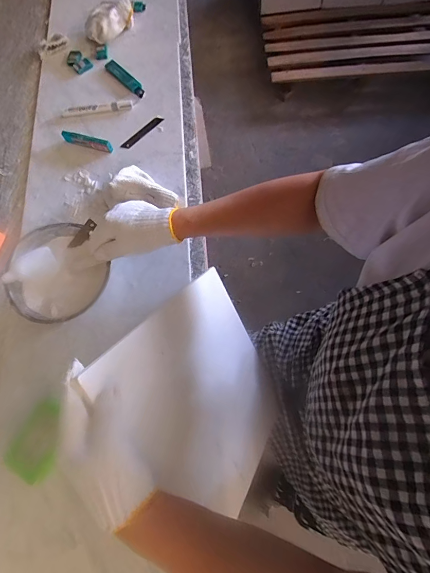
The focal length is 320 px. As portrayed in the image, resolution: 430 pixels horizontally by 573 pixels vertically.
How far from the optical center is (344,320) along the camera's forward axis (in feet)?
1.019

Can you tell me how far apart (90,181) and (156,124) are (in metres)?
0.176

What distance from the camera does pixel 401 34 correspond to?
1.652m

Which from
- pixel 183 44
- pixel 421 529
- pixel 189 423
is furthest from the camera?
pixel 183 44

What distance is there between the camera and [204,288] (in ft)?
1.744

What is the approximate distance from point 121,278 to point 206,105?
4.726 feet

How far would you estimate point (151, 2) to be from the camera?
0.742 meters

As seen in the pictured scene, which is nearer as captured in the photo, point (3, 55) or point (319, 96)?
point (3, 55)

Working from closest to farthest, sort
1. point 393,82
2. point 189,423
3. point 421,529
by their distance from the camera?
point 421,529 → point 189,423 → point 393,82

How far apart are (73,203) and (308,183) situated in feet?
1.431

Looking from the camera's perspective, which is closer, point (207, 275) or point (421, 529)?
point (421, 529)

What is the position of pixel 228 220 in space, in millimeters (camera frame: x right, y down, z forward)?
(17, -86, 415)

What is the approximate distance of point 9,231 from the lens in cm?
57.8

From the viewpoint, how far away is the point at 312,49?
1.627 m

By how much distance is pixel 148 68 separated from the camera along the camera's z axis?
2.241ft

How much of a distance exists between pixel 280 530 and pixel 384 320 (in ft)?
3.536

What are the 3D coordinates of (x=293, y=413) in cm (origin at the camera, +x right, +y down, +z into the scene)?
(13.9, 22.5, 56.2)

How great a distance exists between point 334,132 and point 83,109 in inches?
55.16

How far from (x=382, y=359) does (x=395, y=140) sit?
179.9 centimetres

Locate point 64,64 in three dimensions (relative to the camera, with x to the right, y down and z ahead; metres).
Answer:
(-0.327, -0.482, 0.692)

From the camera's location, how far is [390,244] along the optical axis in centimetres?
27.9

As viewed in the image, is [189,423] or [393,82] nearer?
[189,423]

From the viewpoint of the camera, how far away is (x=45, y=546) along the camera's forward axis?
43.1cm
